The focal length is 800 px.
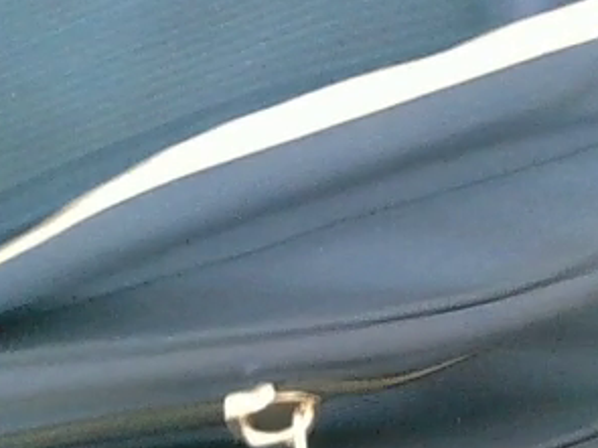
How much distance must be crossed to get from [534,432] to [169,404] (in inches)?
2.38

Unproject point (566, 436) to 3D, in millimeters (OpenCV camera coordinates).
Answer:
(45, 36, 131)

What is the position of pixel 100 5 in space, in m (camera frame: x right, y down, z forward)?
(-0.038, -0.041, 0.157)

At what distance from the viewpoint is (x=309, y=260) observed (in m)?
0.135

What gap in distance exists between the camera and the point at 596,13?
0.134m

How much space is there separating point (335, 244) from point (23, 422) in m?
0.058

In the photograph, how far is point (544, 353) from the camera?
5.18 inches

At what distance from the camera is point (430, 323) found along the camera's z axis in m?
0.124

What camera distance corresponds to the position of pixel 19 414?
0.126 meters

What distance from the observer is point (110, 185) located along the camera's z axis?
140mm

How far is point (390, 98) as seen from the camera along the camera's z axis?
0.133 m

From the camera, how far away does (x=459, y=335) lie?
125 mm

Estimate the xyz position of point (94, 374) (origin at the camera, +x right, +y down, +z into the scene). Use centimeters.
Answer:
(-3.2, 2.3, 12.4)

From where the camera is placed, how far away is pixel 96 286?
5.50 inches

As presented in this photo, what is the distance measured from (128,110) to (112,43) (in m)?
0.016

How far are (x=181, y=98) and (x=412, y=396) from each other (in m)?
0.065

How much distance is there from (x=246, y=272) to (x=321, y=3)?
49 millimetres

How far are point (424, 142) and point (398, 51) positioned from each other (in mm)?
17
